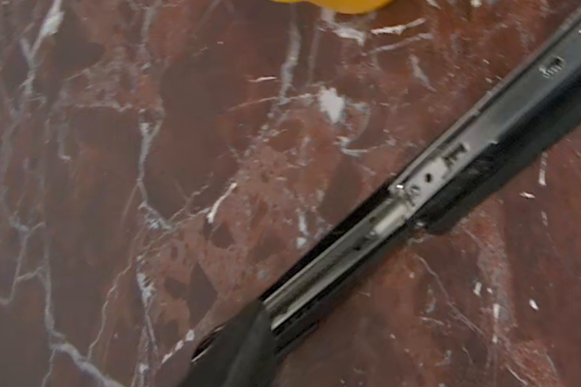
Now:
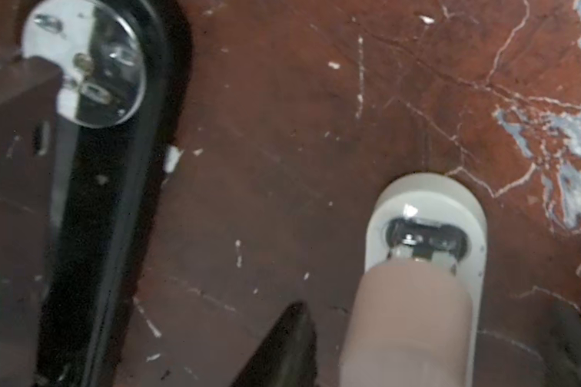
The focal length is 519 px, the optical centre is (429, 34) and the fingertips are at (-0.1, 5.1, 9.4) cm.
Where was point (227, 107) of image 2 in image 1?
out of view
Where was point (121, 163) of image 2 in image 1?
out of view
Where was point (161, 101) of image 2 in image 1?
out of view
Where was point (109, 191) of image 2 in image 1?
out of view
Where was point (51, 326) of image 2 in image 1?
[508, 136]
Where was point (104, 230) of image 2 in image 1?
[573, 101]
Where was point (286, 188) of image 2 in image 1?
out of view
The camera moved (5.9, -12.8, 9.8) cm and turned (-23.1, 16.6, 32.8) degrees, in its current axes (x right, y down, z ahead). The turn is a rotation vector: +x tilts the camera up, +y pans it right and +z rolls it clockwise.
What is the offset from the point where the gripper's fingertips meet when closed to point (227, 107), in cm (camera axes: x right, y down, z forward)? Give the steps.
Match in image 1: out of view, so can't triangulate
Depth by eye ≈ 12.2 cm
Right of the camera = (x - centre x) × depth / focal length = (227 - 429) × 12.2 / 519 = -4.7 cm
Down from the camera = (y - centre y) × depth / focal length = (107 - 34) × 12.2 / 519 = 1.7 cm
From the fingertips = (right, down, depth) - fingertips = (-4.7, 1.7, 12.2) - (-0.1, 5.1, 9.4) = (-4.6, -3.4, 2.8) cm
If I closed now, would that point be between the fingertips? no
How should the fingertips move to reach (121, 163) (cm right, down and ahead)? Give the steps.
Match in image 1: out of view, so can't triangulate
Depth by eye ≈ 11.9 cm
Right of the camera ≈ -7.1 cm
Down from the camera ≈ 2.8 cm
From the fingertips = (right, down, depth) - fingertips = (-7.1, 2.8, 11.9) - (-0.1, 5.1, 9.4) = (-7.0, -2.3, 2.5) cm
If I closed now, would that point be between the fingertips? no
